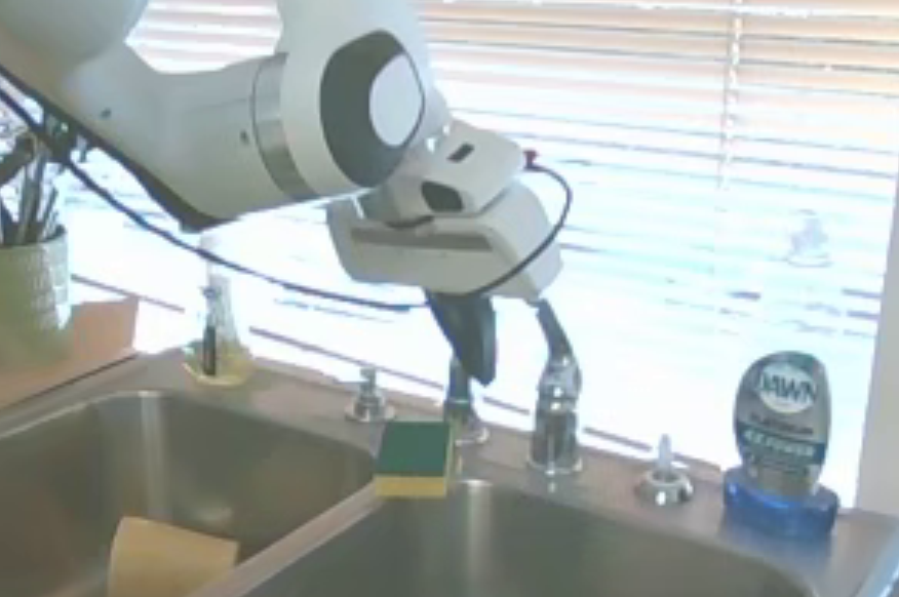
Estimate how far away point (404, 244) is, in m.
0.891
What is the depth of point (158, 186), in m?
0.760
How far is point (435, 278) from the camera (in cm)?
89.4
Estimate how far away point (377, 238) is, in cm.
91.3
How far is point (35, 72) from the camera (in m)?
0.611
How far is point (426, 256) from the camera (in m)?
0.884
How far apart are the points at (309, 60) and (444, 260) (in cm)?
20.4
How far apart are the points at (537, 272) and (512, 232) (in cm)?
3.5
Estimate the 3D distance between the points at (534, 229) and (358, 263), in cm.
17.6
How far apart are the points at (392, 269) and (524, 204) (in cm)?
14.1
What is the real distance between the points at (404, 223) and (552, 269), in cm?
11.0
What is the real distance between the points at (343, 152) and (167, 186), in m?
0.123
